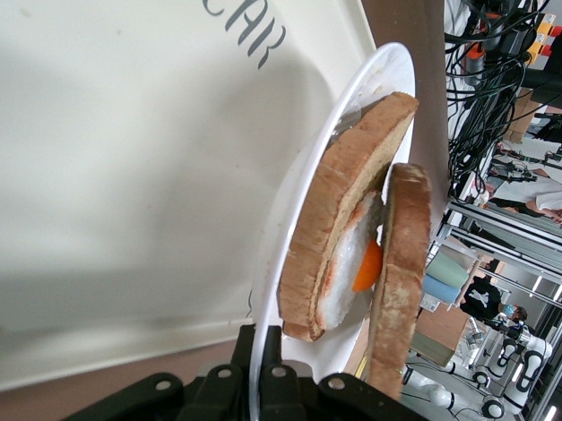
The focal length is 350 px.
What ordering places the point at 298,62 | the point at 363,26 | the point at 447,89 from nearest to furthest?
the point at 298,62 < the point at 363,26 < the point at 447,89

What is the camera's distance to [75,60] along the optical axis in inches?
4.78

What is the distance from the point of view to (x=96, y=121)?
0.444 feet

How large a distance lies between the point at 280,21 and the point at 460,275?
3.359 feet

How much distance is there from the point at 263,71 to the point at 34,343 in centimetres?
17.7

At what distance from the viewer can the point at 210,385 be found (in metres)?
0.109

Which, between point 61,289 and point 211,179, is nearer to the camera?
point 61,289

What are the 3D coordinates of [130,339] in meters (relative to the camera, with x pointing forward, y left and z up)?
(0.198, 0.087, -0.074)

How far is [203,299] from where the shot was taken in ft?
0.799

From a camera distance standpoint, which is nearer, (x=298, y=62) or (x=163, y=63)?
(x=163, y=63)

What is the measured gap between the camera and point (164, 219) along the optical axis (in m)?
0.185

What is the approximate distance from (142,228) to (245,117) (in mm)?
85

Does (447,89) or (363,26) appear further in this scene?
(447,89)

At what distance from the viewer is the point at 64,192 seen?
5.36 inches

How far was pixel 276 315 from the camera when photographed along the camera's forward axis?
0.179 metres

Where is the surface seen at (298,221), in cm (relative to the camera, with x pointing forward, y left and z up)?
(14.5, -0.7, -0.5)

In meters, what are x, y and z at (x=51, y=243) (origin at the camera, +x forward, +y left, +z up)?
(0.140, 0.093, -0.013)

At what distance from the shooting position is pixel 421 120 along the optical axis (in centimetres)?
52.9

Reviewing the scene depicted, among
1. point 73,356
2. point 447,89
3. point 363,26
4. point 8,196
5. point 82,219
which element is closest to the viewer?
point 8,196

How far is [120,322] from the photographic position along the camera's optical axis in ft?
0.616

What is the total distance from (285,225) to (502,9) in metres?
0.540

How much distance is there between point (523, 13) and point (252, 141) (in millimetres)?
625

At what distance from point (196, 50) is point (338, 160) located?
0.084 metres
